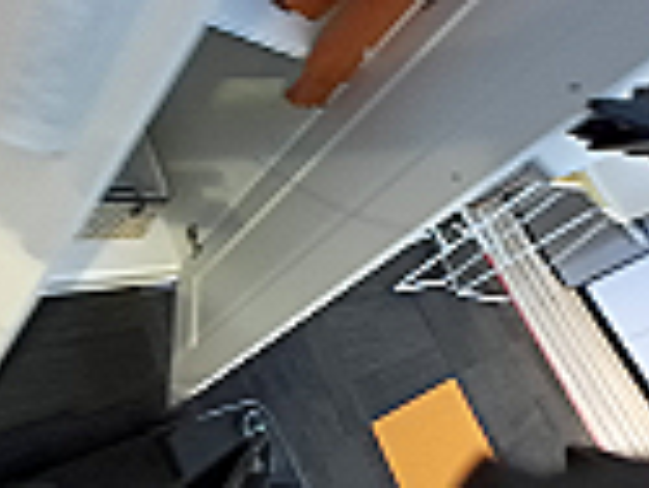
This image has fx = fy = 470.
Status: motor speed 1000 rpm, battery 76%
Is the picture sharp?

No, it's blurry and low-resolution.

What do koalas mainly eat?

Eucalyptus leaves

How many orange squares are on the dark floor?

There is one orange square on the dark floor.

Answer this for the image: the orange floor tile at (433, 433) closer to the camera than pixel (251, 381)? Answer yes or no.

no

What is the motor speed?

1000 rpm

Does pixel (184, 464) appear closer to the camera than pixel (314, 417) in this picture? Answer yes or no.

yes

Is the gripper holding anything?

I can't see it clearly holding anything.

